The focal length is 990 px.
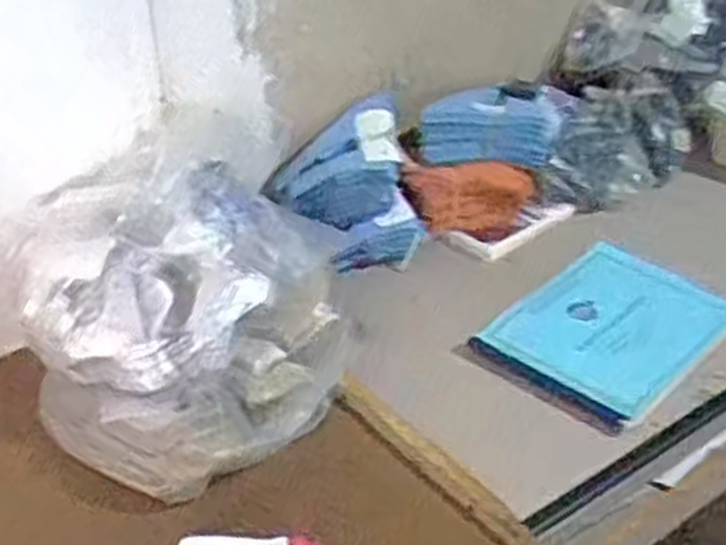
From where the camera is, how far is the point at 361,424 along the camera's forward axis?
105.4 centimetres

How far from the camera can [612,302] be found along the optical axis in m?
1.212

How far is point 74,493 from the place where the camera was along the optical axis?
101.0 centimetres

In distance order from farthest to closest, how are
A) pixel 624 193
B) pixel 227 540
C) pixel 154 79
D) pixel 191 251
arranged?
pixel 624 193
pixel 154 79
pixel 191 251
pixel 227 540

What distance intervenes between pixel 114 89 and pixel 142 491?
49.0cm

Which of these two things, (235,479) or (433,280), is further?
(433,280)

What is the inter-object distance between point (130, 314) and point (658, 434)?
0.574m

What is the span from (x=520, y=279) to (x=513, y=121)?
0.226m

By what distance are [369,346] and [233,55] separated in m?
0.420

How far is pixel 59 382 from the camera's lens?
1.050 metres

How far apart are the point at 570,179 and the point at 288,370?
1.896 feet

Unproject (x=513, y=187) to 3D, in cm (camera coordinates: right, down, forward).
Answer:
(21.1, -12.0, 138.6)

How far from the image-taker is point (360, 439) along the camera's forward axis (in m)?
1.028

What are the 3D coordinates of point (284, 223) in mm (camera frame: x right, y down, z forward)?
(-91, -56, 1145)

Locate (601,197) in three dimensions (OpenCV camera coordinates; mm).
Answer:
(347, -109, 1437)

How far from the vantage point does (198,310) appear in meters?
1.029

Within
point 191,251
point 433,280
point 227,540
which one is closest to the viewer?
point 227,540

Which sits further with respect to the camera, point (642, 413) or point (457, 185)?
point (457, 185)

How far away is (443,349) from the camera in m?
1.170

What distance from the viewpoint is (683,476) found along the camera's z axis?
1147 mm

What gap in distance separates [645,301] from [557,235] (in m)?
0.169

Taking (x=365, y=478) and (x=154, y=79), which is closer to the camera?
(x=365, y=478)

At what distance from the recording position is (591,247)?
4.454 ft
